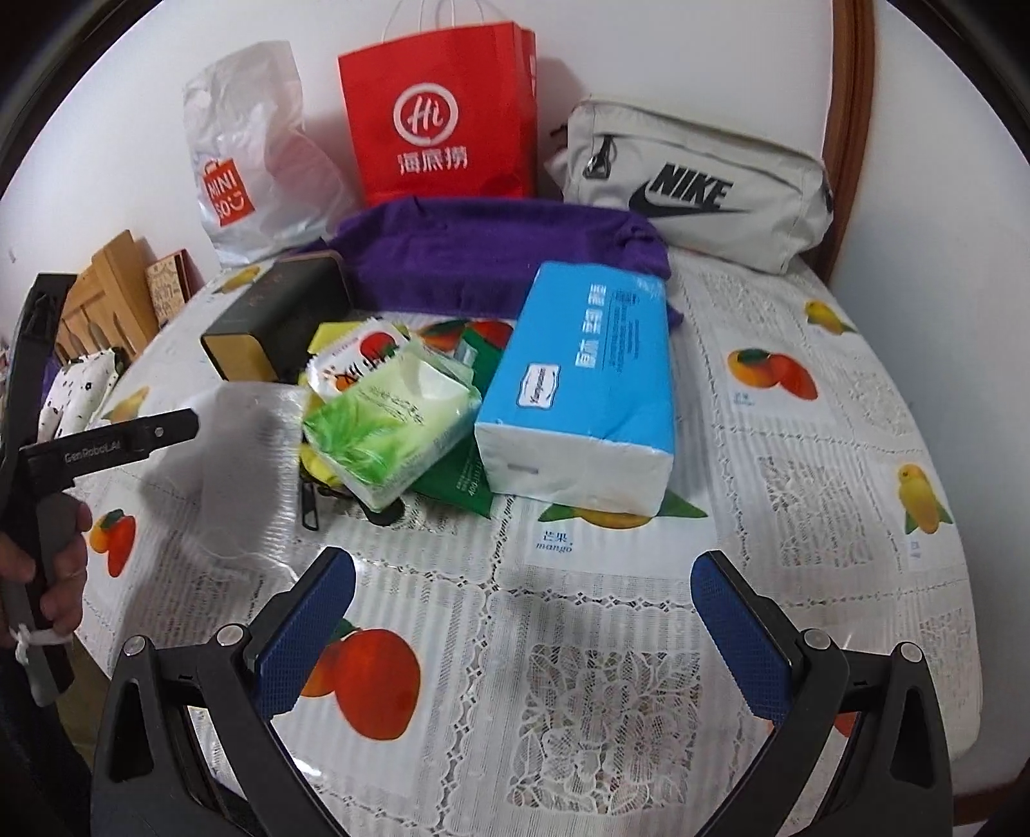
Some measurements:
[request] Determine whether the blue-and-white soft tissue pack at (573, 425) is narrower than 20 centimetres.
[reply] Yes.
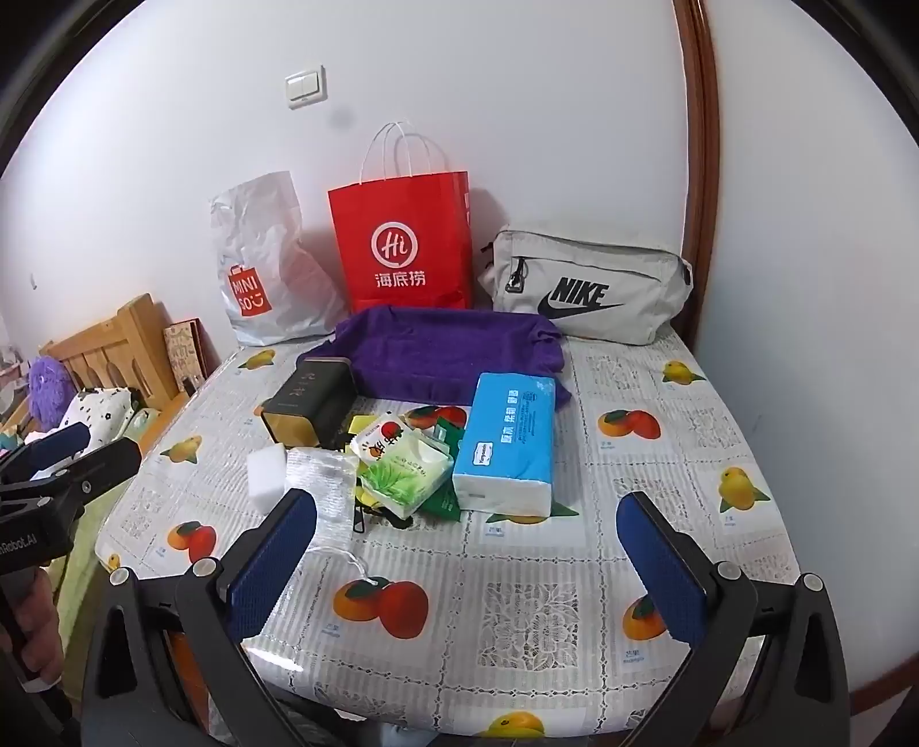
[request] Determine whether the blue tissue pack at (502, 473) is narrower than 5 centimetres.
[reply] No.
